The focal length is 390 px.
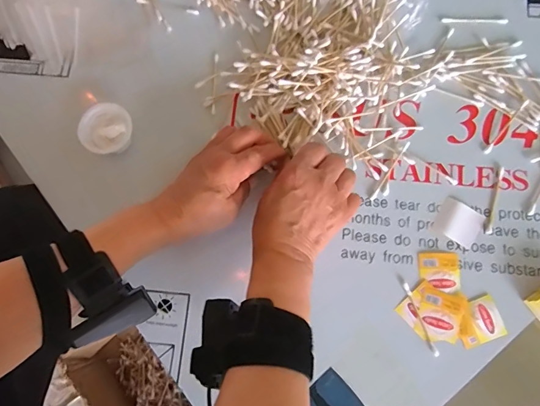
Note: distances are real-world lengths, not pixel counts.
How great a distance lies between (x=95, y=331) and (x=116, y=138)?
0.19 meters

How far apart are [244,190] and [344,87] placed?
154mm

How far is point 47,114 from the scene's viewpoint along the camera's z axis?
0.46 metres

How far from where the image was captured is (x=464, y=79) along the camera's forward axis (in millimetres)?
429

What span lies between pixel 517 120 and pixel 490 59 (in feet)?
0.24

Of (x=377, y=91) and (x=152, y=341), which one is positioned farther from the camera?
(x=377, y=91)

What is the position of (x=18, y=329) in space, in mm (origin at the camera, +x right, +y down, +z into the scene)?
(-183, 92, 286)

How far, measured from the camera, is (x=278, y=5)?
442mm

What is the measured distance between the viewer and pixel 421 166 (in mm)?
413

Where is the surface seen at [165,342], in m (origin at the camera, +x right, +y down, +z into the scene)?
(-0.102, 0.135, 0.382)

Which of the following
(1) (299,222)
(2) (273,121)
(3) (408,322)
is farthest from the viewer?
(2) (273,121)

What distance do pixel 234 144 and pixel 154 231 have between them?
10.7cm

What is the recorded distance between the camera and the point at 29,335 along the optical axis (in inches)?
11.50

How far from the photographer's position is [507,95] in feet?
1.39

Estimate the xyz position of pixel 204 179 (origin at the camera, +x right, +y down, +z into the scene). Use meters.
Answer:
(-0.058, -0.021, 0.347)

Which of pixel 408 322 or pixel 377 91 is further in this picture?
pixel 377 91

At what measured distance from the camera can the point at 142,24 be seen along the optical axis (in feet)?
1.49

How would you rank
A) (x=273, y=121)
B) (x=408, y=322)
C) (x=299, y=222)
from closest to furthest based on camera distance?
(x=299, y=222) < (x=408, y=322) < (x=273, y=121)

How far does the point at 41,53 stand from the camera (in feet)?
1.47

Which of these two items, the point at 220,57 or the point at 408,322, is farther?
the point at 220,57

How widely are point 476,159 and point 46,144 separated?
49.2 cm

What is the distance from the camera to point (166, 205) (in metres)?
0.35

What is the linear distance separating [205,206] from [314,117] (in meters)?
0.15
